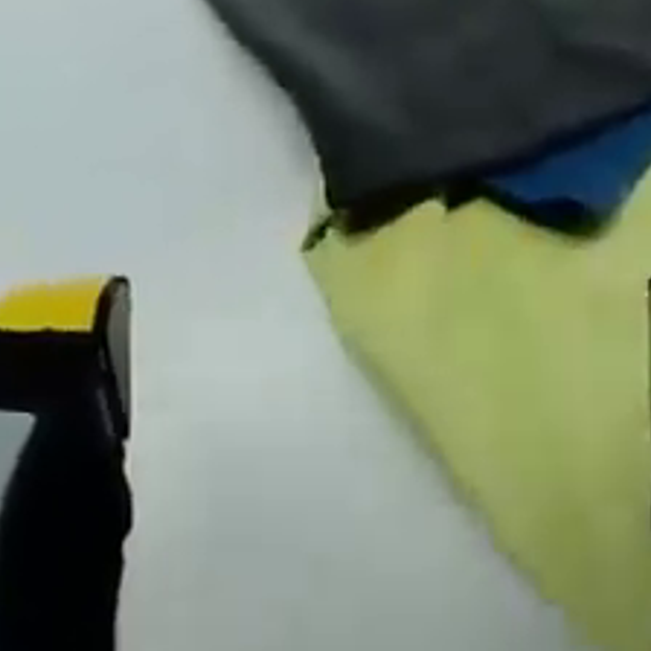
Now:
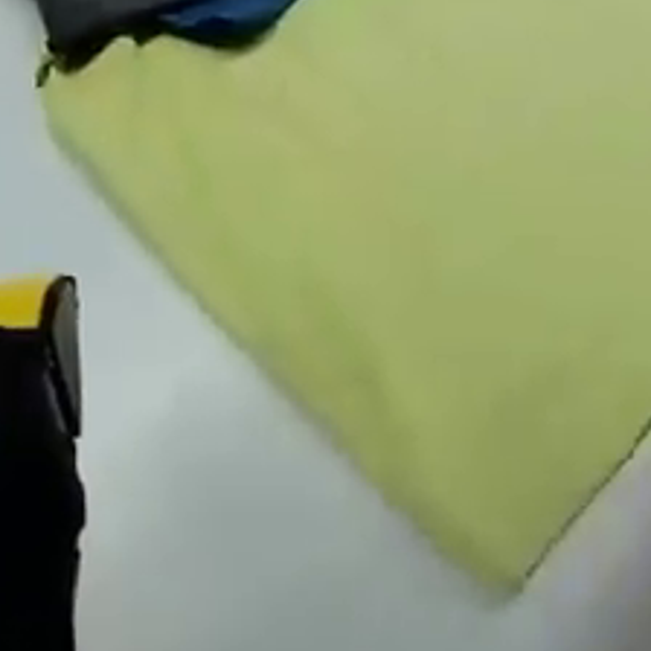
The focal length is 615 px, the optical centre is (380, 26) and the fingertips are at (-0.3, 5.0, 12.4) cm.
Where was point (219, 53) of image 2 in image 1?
[557, 239]
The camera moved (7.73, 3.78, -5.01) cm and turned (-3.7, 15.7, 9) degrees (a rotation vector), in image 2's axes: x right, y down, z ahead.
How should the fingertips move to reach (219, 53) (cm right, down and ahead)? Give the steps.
Match in image 1: (557, 239)
Lens distortion: too large to triangulate
Estimated depth ≈ 23.7 cm
Right of the camera ≈ -6.4 cm
Down from the camera ≈ 1.1 cm
From the fingertips = (right, down, depth) - fingertips = (-6.4, 1.1, 23.7) - (-0.3, 5.0, 12.4) = (-6.1, -3.9, 11.3) cm
Would the fingertips close on that exact spot? no
